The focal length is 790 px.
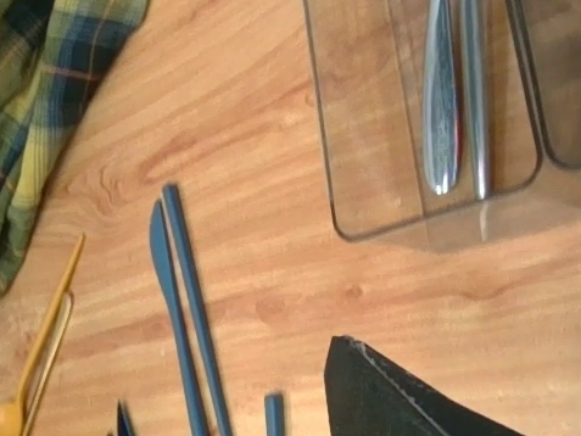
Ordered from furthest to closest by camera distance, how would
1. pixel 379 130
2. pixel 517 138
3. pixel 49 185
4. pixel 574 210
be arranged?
1. pixel 49 185
2. pixel 379 130
3. pixel 517 138
4. pixel 574 210

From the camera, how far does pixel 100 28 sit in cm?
49.0

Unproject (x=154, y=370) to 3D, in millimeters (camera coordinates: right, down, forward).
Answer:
(-79, 88, 441)

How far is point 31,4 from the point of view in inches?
20.32

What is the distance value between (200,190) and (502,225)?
0.625 feet

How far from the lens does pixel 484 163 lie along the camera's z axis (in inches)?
12.77

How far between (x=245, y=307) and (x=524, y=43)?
19.7 centimetres

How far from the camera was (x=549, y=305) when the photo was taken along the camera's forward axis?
0.30 metres

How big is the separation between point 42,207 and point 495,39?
33.5cm

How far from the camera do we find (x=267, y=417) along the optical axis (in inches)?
14.76

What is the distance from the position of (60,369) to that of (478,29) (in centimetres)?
33.2

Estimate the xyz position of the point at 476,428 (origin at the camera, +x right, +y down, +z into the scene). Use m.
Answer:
(0.022, 0.026, 0.101)

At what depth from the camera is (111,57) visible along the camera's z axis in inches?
19.60

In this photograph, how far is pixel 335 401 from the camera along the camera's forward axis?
0.466 feet

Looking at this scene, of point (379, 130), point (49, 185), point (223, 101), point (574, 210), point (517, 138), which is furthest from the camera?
point (49, 185)

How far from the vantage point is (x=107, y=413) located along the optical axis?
463 mm

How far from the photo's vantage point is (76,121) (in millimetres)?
516

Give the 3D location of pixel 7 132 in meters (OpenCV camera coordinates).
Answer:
(-0.200, -0.061, 0.535)

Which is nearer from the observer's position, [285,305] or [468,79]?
[468,79]

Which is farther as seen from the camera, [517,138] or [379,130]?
[379,130]

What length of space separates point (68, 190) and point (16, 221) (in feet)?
0.16

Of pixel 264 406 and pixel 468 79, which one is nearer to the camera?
pixel 468 79
